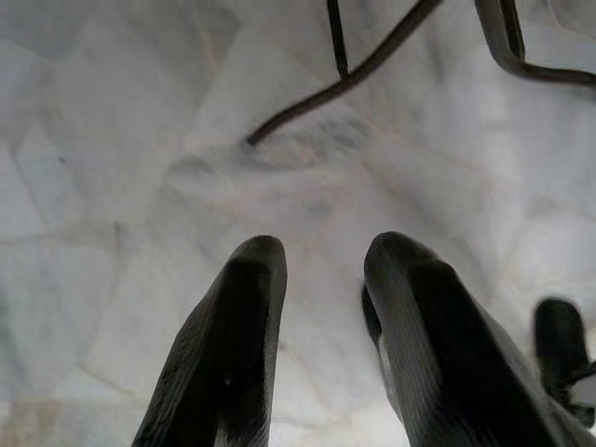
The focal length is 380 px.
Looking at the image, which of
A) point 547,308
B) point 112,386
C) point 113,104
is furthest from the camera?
point 113,104

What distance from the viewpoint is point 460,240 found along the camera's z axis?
0.649 metres

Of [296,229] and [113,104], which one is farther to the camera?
[113,104]

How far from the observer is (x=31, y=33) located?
863 millimetres

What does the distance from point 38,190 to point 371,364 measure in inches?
31.08

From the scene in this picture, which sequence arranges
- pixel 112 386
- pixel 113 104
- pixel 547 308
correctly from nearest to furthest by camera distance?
pixel 547 308 < pixel 112 386 < pixel 113 104

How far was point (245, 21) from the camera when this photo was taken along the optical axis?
823 millimetres

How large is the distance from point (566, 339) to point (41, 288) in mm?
984

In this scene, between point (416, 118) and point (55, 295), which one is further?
point (55, 295)

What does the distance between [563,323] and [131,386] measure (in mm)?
749

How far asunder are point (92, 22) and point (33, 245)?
51.3cm

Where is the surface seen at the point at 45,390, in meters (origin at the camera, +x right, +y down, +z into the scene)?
(-0.509, 0.337, 0.753)

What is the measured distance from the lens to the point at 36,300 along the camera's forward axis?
0.802 m

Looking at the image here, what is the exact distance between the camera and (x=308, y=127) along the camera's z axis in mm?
704

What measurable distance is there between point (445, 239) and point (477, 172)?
129mm

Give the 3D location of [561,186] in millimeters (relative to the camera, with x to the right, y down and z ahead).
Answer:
(438, -58, 641)

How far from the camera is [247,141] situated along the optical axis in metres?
0.703

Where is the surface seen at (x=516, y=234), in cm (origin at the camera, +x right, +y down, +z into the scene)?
(36.2, 2.2, 64.1)

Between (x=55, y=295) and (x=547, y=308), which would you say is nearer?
(x=547, y=308)

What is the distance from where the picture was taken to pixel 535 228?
2.093ft

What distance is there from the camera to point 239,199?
704 mm

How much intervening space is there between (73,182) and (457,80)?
0.809 metres

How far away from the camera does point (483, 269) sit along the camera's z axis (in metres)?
0.641
